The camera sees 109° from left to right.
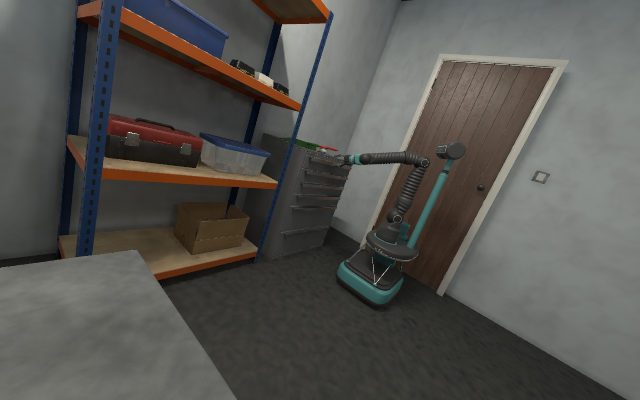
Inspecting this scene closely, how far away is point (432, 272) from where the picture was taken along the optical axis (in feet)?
7.04

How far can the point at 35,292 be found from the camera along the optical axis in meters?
0.29

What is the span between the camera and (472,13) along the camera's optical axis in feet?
6.78

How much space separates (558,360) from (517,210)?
115.1 cm

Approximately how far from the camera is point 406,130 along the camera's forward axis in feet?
7.84

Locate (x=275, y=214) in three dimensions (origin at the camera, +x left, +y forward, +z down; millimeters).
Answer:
(326, 1674, 106)

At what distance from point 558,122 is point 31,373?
2.71m

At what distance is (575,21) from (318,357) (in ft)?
9.44

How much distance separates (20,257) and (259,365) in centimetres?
119.1

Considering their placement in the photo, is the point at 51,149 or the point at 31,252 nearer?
the point at 51,149

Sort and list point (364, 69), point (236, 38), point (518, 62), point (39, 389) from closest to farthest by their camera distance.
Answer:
point (39, 389) < point (236, 38) < point (518, 62) < point (364, 69)

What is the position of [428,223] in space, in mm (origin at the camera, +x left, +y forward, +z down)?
(-1031, 2169, 223)

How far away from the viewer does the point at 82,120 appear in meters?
1.01

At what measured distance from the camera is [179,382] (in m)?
0.25

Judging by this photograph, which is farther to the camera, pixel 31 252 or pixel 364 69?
pixel 364 69

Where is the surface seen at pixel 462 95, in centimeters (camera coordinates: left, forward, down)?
(-125.9, 201.7, -92.4)

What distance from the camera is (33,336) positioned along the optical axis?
247mm

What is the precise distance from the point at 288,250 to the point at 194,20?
147.5 centimetres

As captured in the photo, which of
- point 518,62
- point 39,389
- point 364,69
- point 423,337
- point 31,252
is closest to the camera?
point 39,389

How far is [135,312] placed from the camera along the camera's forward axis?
1.024 ft

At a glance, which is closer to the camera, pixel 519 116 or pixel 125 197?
pixel 125 197

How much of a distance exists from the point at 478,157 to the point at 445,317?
4.397 feet

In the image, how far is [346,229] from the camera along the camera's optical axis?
2.79 m
